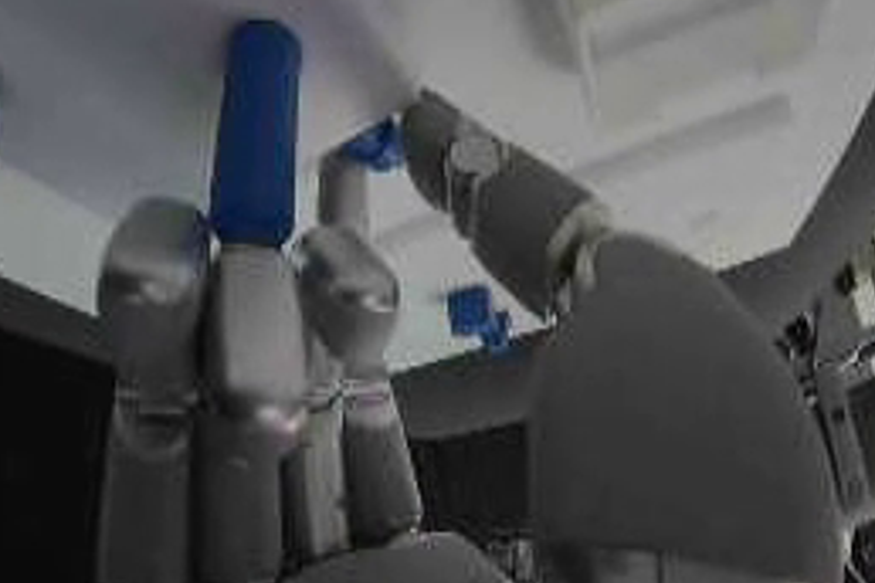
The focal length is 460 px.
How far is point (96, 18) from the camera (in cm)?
8.1
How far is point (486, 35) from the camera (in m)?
0.115
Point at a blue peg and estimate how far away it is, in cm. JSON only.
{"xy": [256, 127], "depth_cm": 8.1}
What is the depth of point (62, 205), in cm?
14.1
